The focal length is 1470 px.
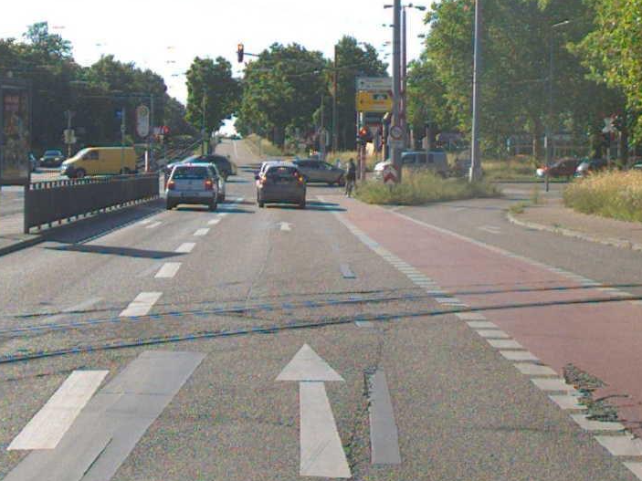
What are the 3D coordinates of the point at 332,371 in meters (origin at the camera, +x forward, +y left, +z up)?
(10.57, -0.08, -0.89)

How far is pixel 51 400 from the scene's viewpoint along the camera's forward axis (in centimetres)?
924

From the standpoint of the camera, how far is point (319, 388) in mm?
9829

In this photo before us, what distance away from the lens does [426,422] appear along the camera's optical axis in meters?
8.66

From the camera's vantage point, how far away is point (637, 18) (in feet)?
123

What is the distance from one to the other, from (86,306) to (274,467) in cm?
786

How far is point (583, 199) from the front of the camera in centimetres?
4429

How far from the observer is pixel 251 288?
1721 centimetres

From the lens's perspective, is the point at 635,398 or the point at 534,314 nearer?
the point at 635,398

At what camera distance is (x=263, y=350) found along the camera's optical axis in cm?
1162

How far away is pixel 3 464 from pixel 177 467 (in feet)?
2.78

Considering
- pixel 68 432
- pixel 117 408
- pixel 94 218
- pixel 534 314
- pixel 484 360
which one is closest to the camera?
pixel 68 432

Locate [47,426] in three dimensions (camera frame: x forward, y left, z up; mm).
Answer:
(8366, 1547, -999)

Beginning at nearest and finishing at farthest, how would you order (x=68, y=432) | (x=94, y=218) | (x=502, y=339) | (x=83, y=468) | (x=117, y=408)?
(x=83, y=468) → (x=68, y=432) → (x=117, y=408) → (x=502, y=339) → (x=94, y=218)

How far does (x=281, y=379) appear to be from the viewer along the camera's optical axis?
33.7ft

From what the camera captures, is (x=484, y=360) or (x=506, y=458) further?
(x=484, y=360)

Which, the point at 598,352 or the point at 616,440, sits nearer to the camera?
the point at 616,440

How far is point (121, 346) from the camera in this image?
38.5 ft

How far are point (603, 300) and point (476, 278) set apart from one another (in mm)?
2842

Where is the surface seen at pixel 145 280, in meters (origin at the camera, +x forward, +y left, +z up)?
(18.69, 2.22, -0.48)

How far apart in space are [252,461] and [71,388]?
251 cm

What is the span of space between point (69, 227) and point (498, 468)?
2509cm

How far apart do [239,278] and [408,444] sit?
11.0m
